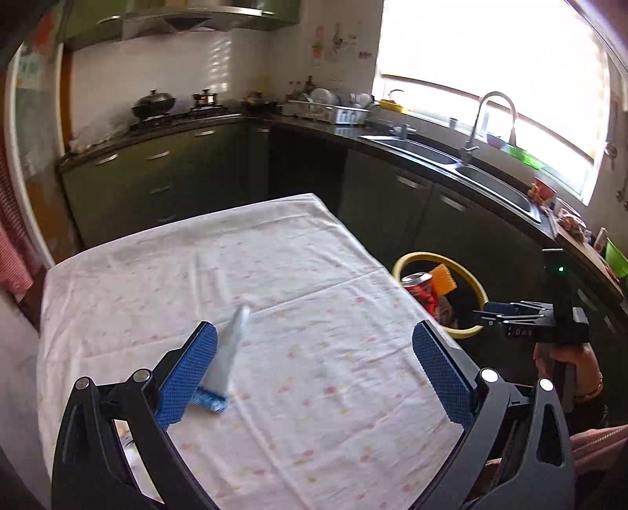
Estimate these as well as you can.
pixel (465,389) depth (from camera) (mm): 60
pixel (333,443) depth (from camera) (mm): 184
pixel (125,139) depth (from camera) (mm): 968
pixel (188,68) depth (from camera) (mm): 1234
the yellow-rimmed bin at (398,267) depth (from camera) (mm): 473
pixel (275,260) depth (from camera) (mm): 385
